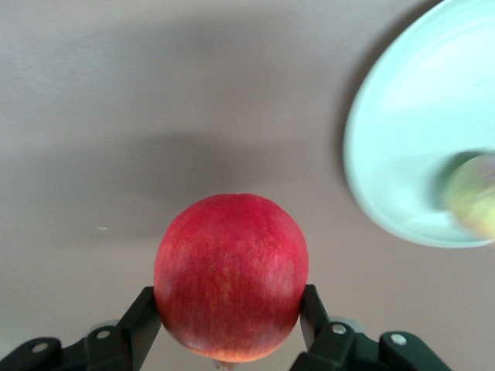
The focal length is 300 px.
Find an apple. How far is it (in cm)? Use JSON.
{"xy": [469, 188], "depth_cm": 24.5}
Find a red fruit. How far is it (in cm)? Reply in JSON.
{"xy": [230, 264], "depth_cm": 11.7}
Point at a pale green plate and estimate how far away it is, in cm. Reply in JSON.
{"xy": [421, 116], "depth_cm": 25.1}
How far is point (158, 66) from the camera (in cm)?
25.8
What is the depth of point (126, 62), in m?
0.260
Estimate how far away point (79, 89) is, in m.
0.275
